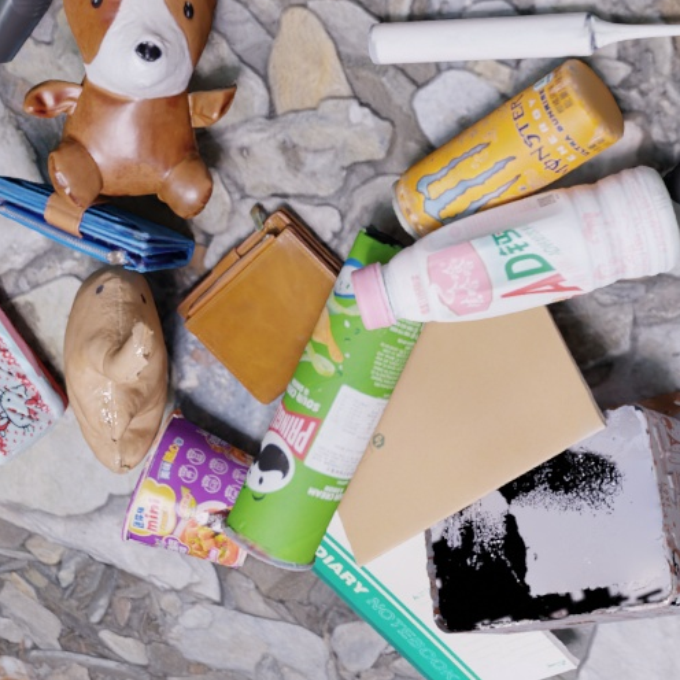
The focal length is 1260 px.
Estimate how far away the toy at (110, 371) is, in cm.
91.5
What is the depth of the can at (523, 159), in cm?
79.5
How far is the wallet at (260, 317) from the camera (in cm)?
93.1
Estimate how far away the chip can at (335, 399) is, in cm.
86.5
